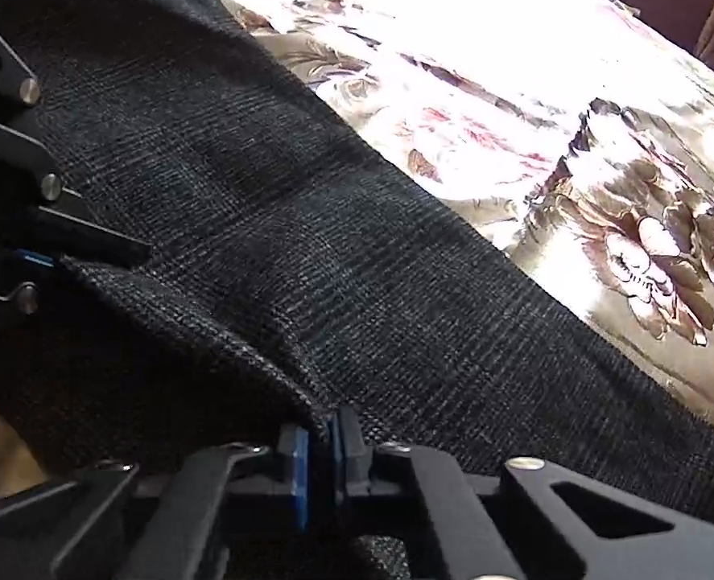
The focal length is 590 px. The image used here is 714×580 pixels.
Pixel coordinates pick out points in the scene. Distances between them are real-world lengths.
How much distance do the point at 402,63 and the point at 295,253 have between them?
8.67 inches

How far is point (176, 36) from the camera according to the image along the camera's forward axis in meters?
0.276

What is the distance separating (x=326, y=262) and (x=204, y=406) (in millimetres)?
88

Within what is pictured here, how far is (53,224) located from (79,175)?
0.059 meters

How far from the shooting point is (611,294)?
290 millimetres

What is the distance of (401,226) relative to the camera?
25.0cm

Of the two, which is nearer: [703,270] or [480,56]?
[703,270]

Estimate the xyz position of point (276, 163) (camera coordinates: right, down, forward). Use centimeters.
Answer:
(-3.4, -5.4, 25.1)

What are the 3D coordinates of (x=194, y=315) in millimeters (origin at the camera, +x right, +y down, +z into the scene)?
(-45, 7, 161)

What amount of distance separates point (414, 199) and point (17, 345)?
176 mm

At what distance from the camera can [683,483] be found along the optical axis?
0.679 feet

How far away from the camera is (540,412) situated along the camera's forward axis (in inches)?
8.35

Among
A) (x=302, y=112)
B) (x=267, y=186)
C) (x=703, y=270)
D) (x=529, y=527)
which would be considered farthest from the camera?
(x=703, y=270)

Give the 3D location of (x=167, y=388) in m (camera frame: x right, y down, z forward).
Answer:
(-0.050, 0.027, 0.153)

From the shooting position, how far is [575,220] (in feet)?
1.065

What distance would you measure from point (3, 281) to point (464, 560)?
5.65 inches

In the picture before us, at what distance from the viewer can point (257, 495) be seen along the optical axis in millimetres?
94

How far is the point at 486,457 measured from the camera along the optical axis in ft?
0.627

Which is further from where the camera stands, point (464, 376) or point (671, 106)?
point (671, 106)

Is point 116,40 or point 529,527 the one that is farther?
point 116,40

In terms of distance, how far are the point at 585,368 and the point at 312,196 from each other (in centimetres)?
13.3

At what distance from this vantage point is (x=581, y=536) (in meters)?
0.066

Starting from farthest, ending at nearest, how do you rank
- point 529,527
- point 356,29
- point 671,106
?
point 671,106 → point 356,29 → point 529,527
